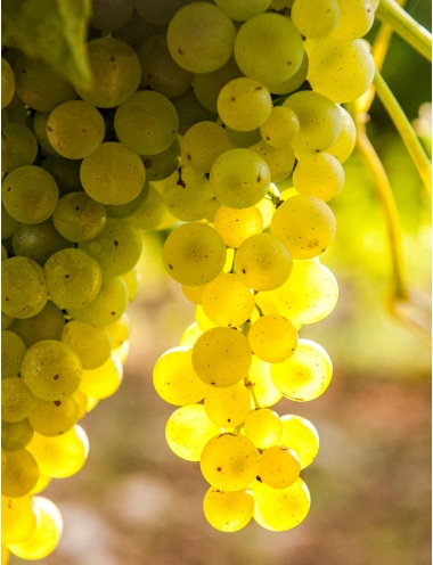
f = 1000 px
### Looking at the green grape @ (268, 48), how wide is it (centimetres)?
1.5

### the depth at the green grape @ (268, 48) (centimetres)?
22.1

